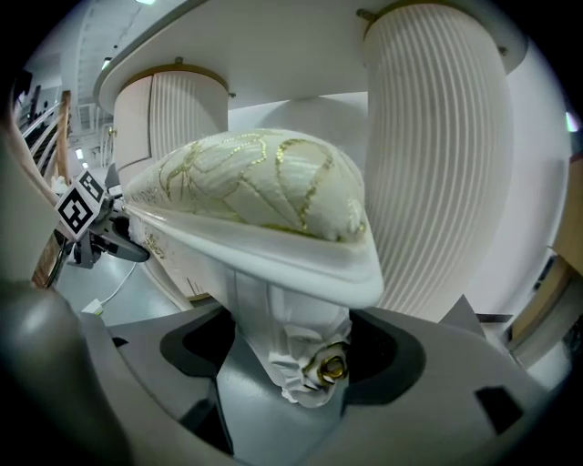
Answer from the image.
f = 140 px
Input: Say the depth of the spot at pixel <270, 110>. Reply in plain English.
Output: That's 48.1 centimeters.
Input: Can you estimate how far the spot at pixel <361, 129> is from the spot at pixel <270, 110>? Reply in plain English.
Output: My estimate is 40.5 centimeters.
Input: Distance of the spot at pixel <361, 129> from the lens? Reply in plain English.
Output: I'd estimate 46.1 centimeters.
